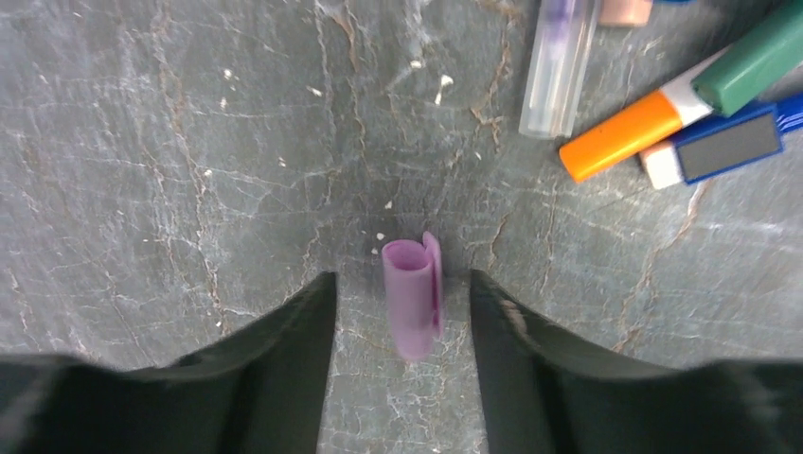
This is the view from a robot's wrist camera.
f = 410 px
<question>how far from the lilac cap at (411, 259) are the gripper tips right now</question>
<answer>The lilac cap at (411, 259) is 0.8 cm away.</answer>
